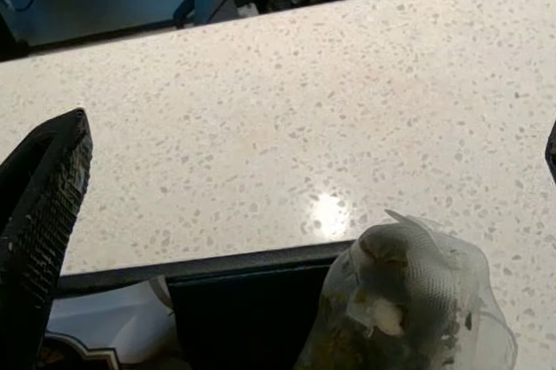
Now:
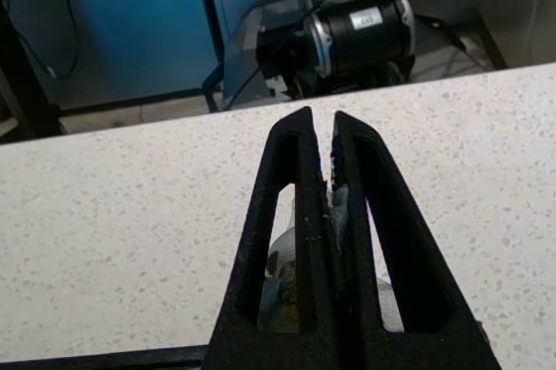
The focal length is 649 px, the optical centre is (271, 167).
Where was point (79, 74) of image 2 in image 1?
[46, 9]
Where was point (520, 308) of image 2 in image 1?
[470, 225]
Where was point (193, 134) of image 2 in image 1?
[135, 56]
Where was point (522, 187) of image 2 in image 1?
[477, 100]
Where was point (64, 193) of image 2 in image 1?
out of view
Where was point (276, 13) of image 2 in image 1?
out of view
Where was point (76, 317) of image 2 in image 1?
hidden
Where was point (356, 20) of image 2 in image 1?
out of view
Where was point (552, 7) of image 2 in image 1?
out of view
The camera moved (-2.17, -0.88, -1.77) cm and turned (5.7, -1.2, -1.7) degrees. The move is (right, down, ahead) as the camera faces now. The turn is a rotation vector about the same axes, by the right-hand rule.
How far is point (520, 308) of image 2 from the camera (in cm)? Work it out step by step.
Match in image 1: (470, 225)
Lens distortion: small
Corrected for the turn = (470, 225) rotated by (-5.7, 1.2, 1.7) degrees = (485, 298)
Shift in x = 485 − 520 = -35 px
Pixels from centre = 485 − 271 = 214 px
Depth = (focal length × move right − pixels from centre × move ahead) ÷ shift = (649 × (-2.17) − 214 × (-1.77)) ÷ (-35) = (-1408.33 − (-378.78)) ÷ (-35) = -1029.55 ÷ (-35) = 29.4 cm
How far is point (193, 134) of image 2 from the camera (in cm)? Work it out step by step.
Match in image 1: (135, 56)
Lens distortion: small
Corrected for the turn = (135, 56) rotated by (-5.7, 1.2, 1.7) degrees = (153, 118)
Shift in x = 153 − 193 = -40 px
Pixels from centre = 153 − 271 = -118 px
Depth = (focal length × move right − pixels from centre × move ahead) ÷ shift = (649 × (-2.17) − (-118) × (-1.77)) ÷ (-40) = (-1408.33 − 208.86) ÷ (-40) = -1617.19 ÷ (-40) = 40.4 cm
